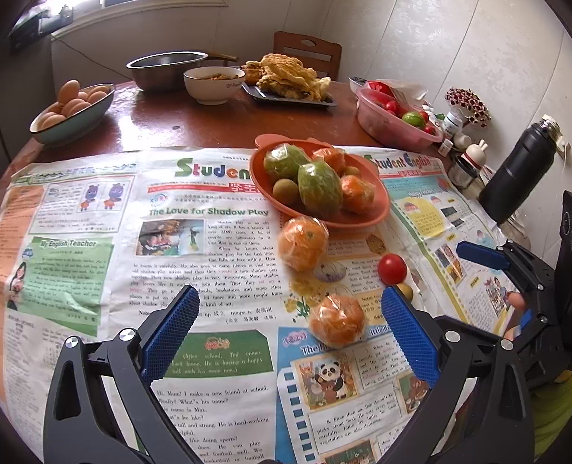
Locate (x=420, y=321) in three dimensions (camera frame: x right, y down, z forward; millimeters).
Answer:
(56, 38, 77)

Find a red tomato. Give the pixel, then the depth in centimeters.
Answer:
(392, 268), 18.4 centimeters

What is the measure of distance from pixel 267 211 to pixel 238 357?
0.445 ft

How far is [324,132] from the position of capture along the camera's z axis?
0.365 meters

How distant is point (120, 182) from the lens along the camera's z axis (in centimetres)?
19.5

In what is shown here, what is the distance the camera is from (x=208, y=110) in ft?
1.095

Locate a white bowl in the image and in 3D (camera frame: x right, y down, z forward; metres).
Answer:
[213,84], at (-0.118, -0.238, 0.297)

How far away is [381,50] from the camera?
2.531 ft

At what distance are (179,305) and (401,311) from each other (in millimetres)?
102

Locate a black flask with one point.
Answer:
(517, 172)

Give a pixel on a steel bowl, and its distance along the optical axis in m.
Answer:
[165,67], 0.297 m

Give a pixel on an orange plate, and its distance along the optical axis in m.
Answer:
(377,212), 0.231 m

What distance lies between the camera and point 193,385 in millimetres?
113

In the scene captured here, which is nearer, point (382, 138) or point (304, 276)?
point (304, 276)

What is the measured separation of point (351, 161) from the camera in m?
0.273

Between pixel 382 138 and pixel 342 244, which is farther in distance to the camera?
pixel 382 138

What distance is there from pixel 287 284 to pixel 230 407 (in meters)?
0.104

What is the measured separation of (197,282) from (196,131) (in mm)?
231

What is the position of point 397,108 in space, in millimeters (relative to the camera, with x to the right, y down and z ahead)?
(258, -287, 426)

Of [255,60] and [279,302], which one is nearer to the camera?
[279,302]

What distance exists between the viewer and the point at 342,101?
51.3 cm

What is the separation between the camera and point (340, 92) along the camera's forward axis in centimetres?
57.8
